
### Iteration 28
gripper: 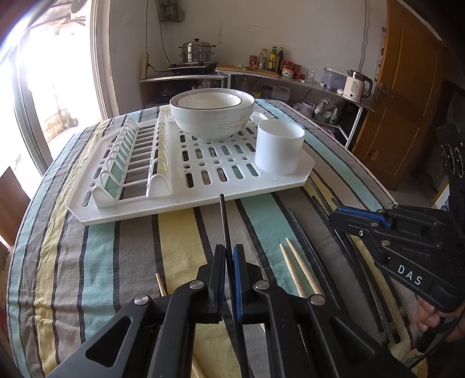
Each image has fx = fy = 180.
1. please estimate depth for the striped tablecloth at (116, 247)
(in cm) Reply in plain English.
It's roughly 16.8 cm from the lens.
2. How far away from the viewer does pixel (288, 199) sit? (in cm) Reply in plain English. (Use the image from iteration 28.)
Maybe 23.4 cm.
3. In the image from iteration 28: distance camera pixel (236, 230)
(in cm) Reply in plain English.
Somewhere near 19.7 cm.

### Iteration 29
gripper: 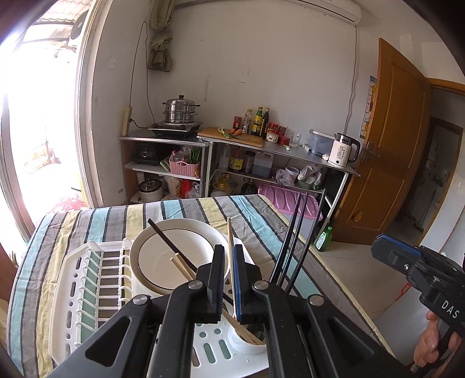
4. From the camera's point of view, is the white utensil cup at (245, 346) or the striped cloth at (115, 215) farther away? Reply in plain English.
My answer is the striped cloth.
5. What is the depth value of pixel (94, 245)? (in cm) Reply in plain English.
It's 27.6 cm away.
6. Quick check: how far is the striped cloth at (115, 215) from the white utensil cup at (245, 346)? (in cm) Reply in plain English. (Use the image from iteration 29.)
Roughly 41.5 cm in a straight line.
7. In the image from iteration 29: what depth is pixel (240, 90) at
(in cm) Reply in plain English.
I'd say 131.0 cm.
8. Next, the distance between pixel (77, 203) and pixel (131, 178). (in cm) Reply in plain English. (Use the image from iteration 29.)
roughly 74.8 cm
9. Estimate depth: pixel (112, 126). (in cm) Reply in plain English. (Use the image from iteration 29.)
It's about 100.9 cm away.
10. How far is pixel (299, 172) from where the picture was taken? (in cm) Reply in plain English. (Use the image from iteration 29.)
Pixel (299, 172) sits about 150.3 cm away.
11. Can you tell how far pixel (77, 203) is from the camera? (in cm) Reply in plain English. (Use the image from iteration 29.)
The depth is 134.9 cm.
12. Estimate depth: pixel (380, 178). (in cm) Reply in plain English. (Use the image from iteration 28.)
Close to 135.0 cm.
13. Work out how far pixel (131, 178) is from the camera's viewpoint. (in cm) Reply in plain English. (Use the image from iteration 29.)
143.2 cm or so.
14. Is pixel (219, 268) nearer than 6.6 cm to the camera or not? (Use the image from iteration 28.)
no
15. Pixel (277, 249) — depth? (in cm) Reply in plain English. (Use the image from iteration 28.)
The depth is 18.3 cm.
